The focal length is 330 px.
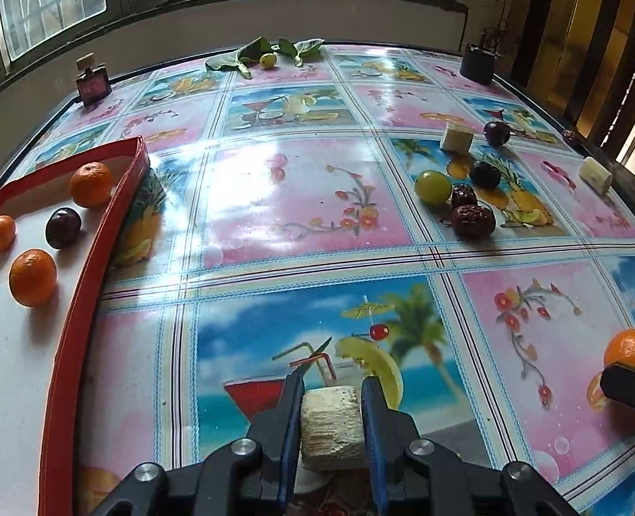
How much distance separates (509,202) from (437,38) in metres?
1.330

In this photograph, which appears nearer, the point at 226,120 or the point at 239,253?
the point at 239,253

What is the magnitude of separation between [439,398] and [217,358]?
0.105 metres

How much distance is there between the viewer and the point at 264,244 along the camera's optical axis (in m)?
0.189

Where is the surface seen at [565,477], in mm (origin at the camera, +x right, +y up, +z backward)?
(119, -100, -94)

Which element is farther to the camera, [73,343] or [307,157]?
[307,157]

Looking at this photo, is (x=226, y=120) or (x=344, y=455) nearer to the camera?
(x=344, y=455)

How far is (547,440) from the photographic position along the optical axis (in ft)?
0.359

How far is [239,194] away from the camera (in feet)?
0.722

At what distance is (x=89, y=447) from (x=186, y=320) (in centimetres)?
8.5

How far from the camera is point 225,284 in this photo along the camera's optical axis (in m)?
0.171

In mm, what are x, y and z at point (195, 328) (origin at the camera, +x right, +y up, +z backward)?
(-62, -34, -153)

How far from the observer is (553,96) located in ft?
3.214

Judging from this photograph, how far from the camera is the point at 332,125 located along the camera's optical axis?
289mm

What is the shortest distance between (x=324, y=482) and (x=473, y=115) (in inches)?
15.67

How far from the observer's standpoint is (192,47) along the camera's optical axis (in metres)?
1.010

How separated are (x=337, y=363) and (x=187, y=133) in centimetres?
26.5

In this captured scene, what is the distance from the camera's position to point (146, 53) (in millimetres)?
966

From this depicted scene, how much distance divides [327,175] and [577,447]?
0.773ft

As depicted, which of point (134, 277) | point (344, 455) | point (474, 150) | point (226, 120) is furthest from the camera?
point (226, 120)

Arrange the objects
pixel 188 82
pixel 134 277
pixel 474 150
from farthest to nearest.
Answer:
pixel 188 82 → pixel 474 150 → pixel 134 277

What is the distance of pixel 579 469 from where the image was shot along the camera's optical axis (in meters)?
0.095

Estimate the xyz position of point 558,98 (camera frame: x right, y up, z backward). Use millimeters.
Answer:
(986, 723, -978)
